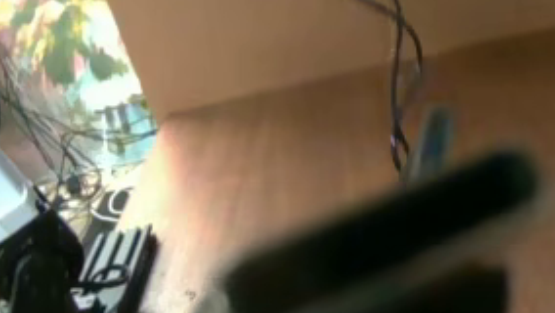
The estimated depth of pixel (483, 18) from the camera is 38.4 inches.
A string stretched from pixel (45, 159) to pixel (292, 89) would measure 85.7 inches.
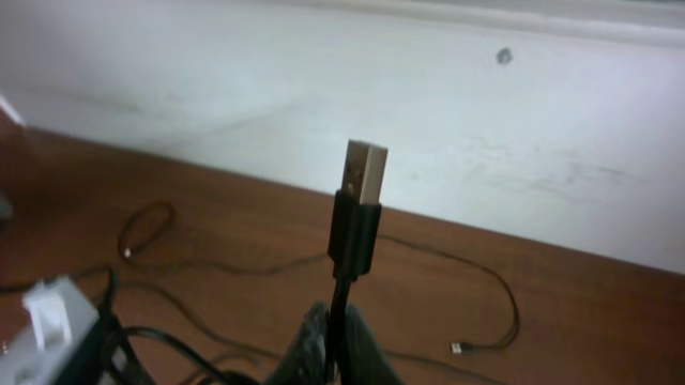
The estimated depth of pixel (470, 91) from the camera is 18.3 inches.
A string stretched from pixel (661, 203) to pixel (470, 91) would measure 13.1 inches.
